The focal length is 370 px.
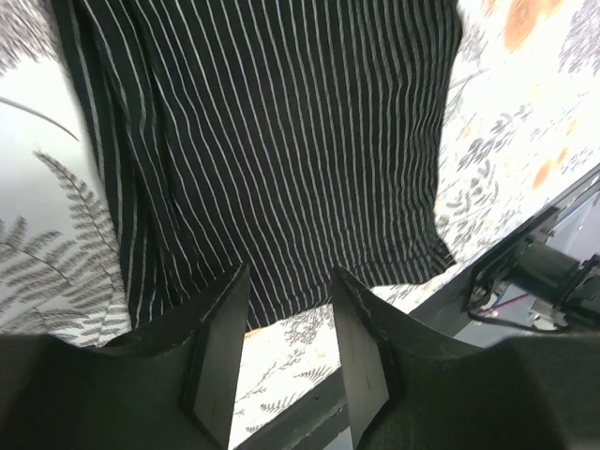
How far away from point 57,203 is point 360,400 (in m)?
0.107

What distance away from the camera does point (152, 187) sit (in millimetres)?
131

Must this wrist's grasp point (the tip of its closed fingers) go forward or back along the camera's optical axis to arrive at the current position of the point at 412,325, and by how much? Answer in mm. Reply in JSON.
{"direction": "back", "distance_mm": 63}

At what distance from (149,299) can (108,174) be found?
0.057 m

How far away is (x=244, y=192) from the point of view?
5.99 inches

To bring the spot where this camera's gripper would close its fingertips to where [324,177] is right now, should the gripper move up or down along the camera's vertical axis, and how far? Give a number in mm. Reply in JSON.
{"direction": "up", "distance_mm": 42}

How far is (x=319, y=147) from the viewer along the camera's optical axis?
0.165m

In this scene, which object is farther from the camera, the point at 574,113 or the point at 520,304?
the point at 520,304

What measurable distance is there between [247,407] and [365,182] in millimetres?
166

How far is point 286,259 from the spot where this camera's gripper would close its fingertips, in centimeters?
3.4

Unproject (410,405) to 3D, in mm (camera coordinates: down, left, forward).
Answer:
(27, -18, 56)

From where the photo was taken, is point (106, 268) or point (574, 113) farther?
point (574, 113)

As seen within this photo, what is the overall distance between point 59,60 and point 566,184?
1.847 feet

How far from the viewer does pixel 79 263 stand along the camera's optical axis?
129 mm

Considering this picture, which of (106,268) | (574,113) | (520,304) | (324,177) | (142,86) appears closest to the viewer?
(142,86)

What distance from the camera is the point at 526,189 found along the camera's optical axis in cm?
38.6

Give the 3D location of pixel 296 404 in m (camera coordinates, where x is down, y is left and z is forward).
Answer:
(0.137, -0.003, 0.285)

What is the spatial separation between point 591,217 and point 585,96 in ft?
1.226

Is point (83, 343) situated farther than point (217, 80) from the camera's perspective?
Yes

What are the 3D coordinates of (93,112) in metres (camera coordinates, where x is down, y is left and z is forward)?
(-0.035, 0.061, 0.111)

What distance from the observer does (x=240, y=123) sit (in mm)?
137

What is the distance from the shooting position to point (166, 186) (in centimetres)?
13.4

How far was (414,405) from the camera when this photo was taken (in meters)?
0.055

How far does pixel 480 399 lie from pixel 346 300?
6.9 cm

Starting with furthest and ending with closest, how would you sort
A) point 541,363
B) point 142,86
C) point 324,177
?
point 324,177, point 142,86, point 541,363

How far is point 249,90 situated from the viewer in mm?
132

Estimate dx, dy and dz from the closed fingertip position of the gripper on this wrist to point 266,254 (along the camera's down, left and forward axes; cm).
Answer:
(-0.6, 1.1, 2.5)
